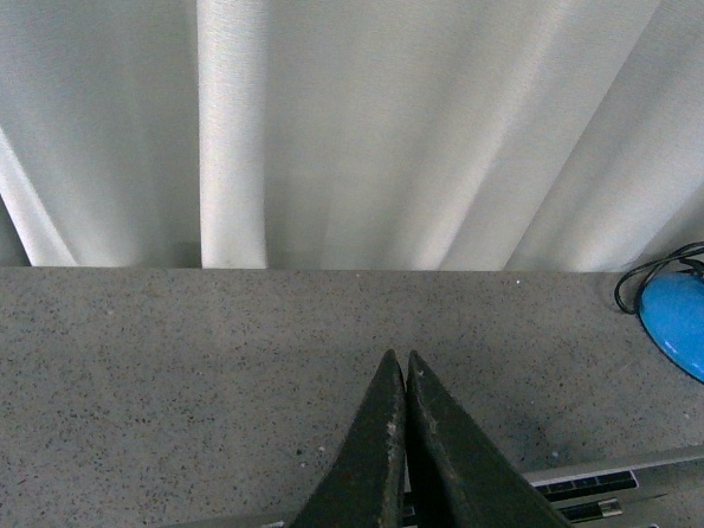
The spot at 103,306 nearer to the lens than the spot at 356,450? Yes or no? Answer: No.
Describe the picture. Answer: Dark gripper fingers point over a grey speckled surface, with a pale hanging curtain behind, a blue object with a black cord at the right, and a metallic edge with dark slots at the bottom.
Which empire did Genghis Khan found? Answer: The Mongol Empire
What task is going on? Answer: The gripper is over the table holding nothing visible, so the task isn't clear.
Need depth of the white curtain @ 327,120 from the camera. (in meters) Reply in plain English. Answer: Maybe 0.338 m.
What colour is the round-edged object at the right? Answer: It is bright blue.
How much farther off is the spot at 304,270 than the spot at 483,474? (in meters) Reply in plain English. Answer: Depth difference is 0.357 m.
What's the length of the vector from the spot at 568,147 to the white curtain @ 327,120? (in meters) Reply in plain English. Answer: 0.185 m
